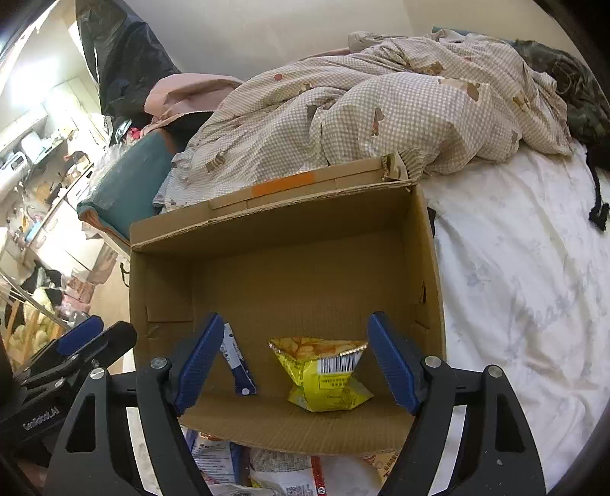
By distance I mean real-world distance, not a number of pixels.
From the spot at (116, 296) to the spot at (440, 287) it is 1.90 m.
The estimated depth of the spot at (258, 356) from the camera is 0.25 m.
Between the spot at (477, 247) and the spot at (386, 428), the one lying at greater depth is the spot at (477, 247).
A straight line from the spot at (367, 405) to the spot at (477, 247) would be 0.22 m long.
